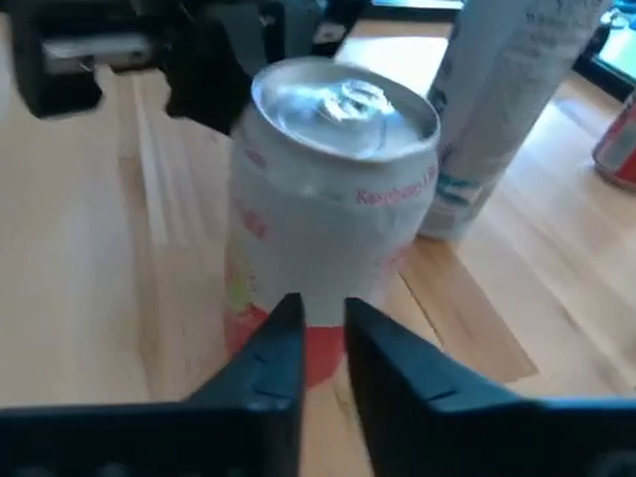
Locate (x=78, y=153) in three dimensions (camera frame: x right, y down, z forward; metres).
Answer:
(-0.157, -0.056, 0.273)

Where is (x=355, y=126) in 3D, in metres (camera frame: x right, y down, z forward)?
(0.010, -0.031, 0.119)

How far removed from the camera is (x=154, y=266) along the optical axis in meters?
0.222

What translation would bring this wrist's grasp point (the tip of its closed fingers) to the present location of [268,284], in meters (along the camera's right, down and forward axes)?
(-0.021, -0.004, 0.033)

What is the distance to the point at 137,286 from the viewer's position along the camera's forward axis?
21.2 centimetres

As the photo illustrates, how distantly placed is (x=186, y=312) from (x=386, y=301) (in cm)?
10.5

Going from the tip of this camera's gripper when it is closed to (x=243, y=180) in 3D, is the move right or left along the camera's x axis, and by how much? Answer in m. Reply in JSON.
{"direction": "left", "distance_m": 0.026}

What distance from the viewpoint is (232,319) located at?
17.5cm

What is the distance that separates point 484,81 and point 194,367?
183 millimetres

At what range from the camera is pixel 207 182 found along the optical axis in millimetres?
276

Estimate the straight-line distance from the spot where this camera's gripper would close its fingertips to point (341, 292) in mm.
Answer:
33

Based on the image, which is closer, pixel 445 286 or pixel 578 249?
pixel 445 286

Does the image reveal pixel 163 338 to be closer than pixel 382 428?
No

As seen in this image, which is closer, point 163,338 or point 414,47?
point 163,338

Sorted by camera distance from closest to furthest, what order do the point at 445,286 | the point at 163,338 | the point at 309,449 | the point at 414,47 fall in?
1. the point at 309,449
2. the point at 163,338
3. the point at 445,286
4. the point at 414,47

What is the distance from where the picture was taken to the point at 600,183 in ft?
1.178

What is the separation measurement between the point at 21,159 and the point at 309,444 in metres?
0.242

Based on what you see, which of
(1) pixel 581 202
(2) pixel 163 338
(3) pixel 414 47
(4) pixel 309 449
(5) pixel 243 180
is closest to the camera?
(5) pixel 243 180

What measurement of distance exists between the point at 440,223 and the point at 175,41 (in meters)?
0.173

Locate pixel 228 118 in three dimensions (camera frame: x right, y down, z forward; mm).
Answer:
(-41, -55, 196)

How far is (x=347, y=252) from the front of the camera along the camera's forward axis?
126 mm

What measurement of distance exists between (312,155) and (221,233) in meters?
0.148

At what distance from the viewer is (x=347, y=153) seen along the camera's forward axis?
11.1cm

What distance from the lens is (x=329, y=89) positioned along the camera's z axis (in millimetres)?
132

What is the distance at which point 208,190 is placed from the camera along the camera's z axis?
0.891ft

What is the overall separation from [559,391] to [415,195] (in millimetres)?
155

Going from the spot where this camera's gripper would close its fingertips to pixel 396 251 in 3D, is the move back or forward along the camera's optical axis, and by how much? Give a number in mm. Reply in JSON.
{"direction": "forward", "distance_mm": 27}
